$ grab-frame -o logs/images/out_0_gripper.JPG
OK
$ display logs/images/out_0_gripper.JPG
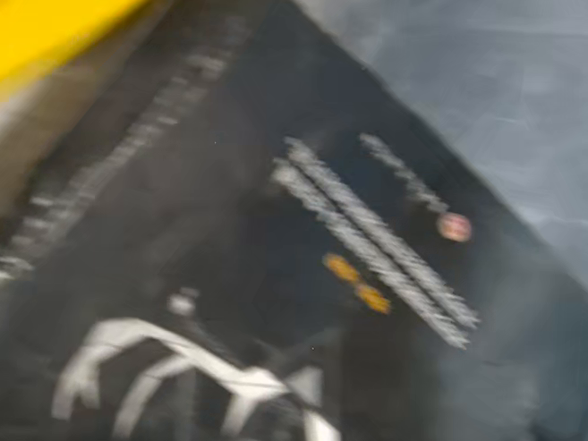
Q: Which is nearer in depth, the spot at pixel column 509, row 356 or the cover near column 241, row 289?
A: The cover near column 241, row 289
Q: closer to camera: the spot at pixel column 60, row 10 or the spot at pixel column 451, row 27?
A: The spot at pixel column 60, row 10
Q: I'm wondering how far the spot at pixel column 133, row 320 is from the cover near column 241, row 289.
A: Roughly 2.6 centimetres
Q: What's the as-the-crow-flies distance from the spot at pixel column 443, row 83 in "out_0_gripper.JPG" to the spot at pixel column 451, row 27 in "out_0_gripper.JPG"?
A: Roughly 2.1 centimetres
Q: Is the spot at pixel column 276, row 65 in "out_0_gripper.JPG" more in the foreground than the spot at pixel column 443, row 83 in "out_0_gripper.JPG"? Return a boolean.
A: True
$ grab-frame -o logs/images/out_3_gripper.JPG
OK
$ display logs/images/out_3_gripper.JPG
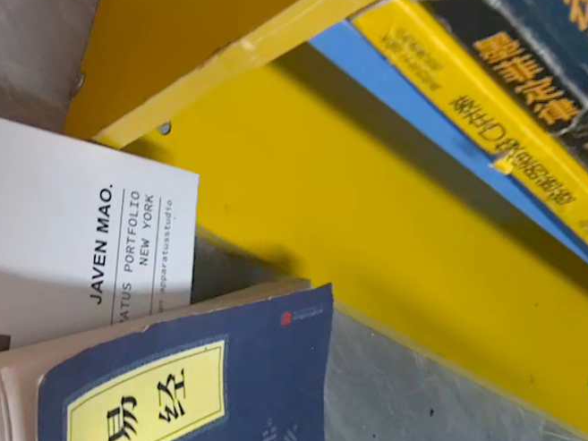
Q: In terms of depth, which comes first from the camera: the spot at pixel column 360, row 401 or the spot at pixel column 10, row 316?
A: The spot at pixel column 10, row 316
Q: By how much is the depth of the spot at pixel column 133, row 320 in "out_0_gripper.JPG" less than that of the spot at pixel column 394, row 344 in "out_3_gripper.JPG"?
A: 29.0 centimetres
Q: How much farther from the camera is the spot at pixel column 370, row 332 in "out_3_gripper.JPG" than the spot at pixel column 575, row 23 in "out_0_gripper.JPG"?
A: 13.5 centimetres
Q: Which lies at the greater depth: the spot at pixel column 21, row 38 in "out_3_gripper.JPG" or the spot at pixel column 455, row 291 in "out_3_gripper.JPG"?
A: The spot at pixel column 455, row 291 in "out_3_gripper.JPG"
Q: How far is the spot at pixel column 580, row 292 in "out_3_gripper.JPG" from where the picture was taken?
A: Roughly 57.5 centimetres
